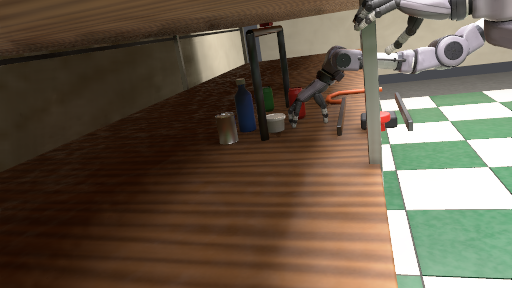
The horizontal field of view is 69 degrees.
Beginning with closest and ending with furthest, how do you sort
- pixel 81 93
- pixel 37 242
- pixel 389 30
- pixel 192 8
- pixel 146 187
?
pixel 192 8
pixel 37 242
pixel 146 187
pixel 81 93
pixel 389 30

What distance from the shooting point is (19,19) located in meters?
0.331

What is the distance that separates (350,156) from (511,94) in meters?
4.327

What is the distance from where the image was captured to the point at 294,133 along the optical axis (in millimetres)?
1176

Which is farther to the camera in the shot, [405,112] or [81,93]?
[81,93]

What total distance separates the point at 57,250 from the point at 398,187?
222.0 centimetres

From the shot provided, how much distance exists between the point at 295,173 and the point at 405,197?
1.710 meters

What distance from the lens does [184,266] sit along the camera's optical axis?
0.573 metres

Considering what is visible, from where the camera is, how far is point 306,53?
7.070 meters

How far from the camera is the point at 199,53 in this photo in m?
4.180

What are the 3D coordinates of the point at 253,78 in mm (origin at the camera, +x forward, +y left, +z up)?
(1093, 7, 193)

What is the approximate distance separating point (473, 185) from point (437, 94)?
278.2cm

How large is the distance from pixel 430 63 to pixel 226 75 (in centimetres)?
218.0

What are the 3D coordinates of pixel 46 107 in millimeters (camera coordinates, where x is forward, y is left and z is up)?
(2124, 1201, 209)

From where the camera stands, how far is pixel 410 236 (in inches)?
75.78

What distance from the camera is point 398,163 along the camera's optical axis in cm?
284.6

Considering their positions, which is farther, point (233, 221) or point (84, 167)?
point (84, 167)

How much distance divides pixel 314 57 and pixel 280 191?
2877 mm

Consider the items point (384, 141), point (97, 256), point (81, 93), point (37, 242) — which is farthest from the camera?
point (384, 141)

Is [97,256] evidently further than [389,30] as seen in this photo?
No

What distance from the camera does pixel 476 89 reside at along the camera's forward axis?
473.9 cm

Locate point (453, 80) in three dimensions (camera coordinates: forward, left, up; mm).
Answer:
(5464, -2912, 936)

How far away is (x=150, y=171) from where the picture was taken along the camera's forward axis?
3.376 ft
